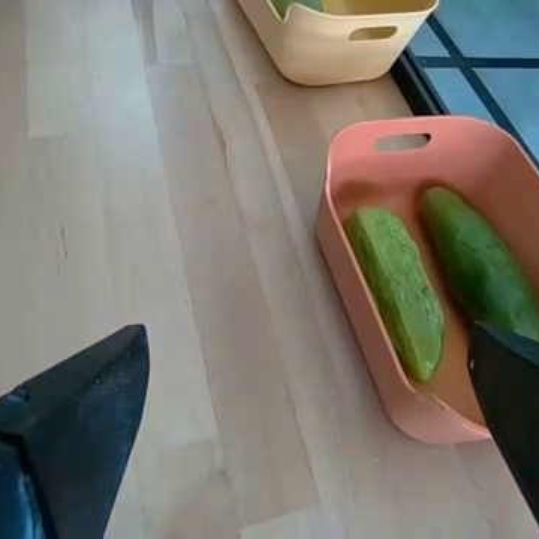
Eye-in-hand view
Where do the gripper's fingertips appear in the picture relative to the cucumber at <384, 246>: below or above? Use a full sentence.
The gripper's fingertips appear below the cucumber at <384, 246> in the picture.
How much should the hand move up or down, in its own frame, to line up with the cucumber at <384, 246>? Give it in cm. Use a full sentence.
The up/down move of the end effector in its own frame that lines it up with the cucumber at <384, 246> is 4.0 cm down.
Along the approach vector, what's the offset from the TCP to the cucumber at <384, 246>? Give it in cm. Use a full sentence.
The axial distance from the jaws to the cucumber at <384, 246> is 20.2 cm.
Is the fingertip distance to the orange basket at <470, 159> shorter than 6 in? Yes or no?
no
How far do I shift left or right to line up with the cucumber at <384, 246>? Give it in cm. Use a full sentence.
The left-right offset of the cucumber at <384, 246> with respect to the end effector is 6.8 cm to the right.
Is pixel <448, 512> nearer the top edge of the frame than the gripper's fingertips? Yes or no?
No.
